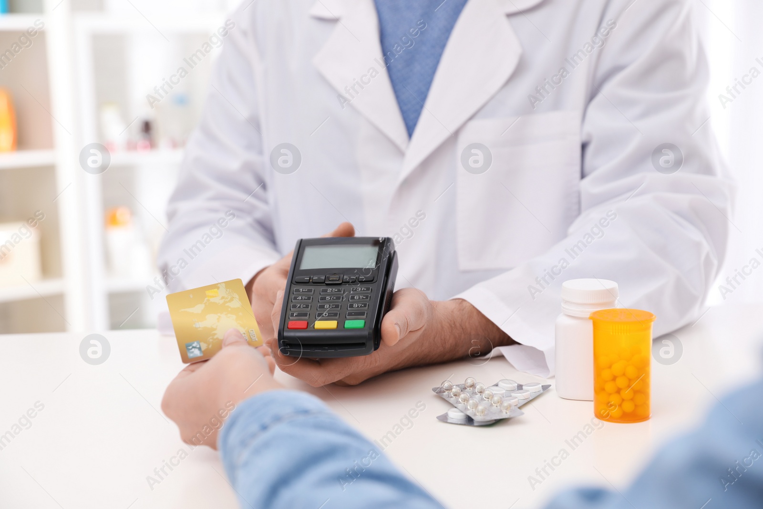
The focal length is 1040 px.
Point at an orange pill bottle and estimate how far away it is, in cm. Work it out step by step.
Pixel: (622, 365)
Endpoints: (622, 310), (623, 421)
Apparent size = sqrt((623 - 622)^2 + (421 - 310)^2) = 111 px
Real size: about 9.5 cm
Distance from the camera = focal length * real size / apparent size = 1040 * 9.5 / 111 = 89.0 cm
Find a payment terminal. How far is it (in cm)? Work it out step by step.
Pixel: (336, 296)
Endpoints: (298, 356), (375, 238)
Apparent size = sqrt((375 - 298)^2 + (356 - 238)^2) = 141 px
Real size: about 12.9 cm
Distance from the camera = focal length * real size / apparent size = 1040 * 12.9 / 141 = 95.1 cm
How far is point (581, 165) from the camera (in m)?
1.282
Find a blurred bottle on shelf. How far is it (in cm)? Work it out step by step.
Pixel: (125, 246)
Endpoints: (113, 207), (136, 278)
Apparent size = sqrt((136 - 113)^2 + (278 - 207)^2) = 75 px
Real size: about 17.8 cm
Distance from the camera = focal length * real size / apparent size = 1040 * 17.8 / 75 = 246.8 cm
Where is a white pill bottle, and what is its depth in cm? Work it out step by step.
Pixel: (580, 334)
Endpoints: (568, 398), (589, 279)
Apparent size = sqrt((589 - 568)^2 + (398 - 279)^2) = 121 px
Real size: about 10.8 cm
Distance from the camera = focal length * real size / apparent size = 1040 * 10.8 / 121 = 92.8 cm
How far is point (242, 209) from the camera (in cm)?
137.9
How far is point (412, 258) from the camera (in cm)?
132.5
